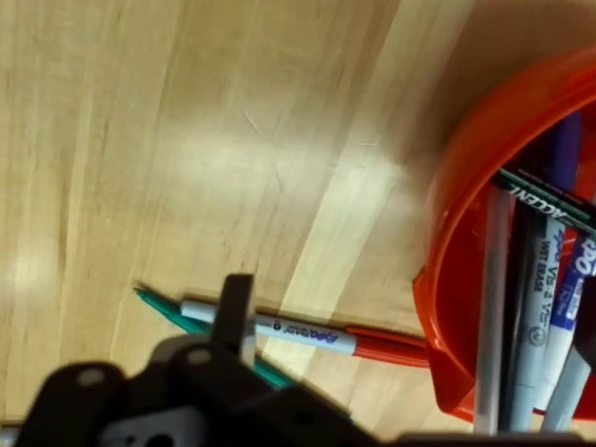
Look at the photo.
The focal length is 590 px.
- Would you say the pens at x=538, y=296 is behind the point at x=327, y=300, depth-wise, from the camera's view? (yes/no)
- No
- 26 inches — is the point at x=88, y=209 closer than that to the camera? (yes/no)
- Yes
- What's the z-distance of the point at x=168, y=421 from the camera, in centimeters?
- Approximately 11.0 centimeters
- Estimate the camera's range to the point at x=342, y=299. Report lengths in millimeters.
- Approximately 302 millimeters
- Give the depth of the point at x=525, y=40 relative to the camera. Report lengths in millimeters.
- Approximately 230 millimeters
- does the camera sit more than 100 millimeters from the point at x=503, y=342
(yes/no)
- Yes
